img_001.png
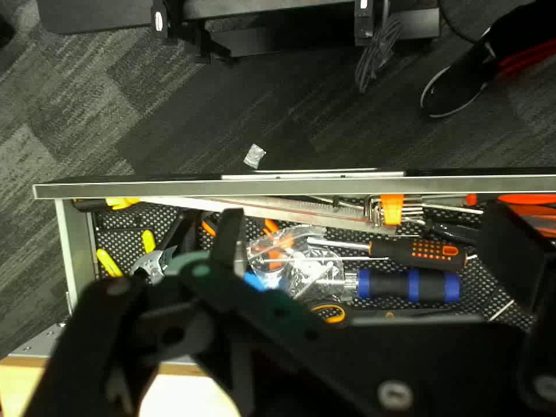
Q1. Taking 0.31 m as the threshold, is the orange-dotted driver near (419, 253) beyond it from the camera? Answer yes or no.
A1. yes

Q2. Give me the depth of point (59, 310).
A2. 1.69 m

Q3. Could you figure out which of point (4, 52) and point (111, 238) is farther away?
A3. point (4, 52)

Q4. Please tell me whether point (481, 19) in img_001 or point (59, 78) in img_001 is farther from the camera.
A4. point (59, 78) in img_001

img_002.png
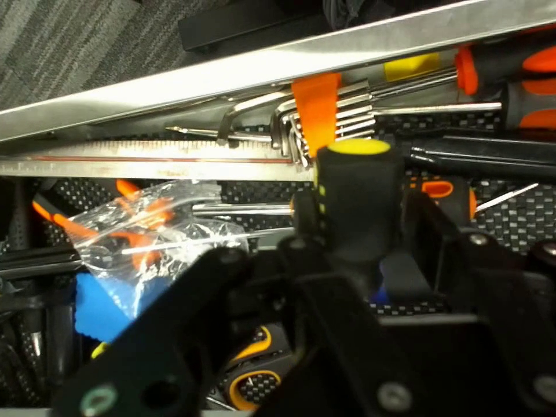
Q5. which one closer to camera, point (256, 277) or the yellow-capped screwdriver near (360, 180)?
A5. point (256, 277)

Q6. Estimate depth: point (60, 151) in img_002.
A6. 0.36 m

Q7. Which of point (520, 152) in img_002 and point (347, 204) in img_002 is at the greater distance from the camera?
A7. point (520, 152) in img_002

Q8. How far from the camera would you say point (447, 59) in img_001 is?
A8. 1.25 m

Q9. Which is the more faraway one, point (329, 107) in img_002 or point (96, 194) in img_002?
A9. point (96, 194) in img_002

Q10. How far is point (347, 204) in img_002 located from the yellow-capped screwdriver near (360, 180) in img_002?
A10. 0.01 m

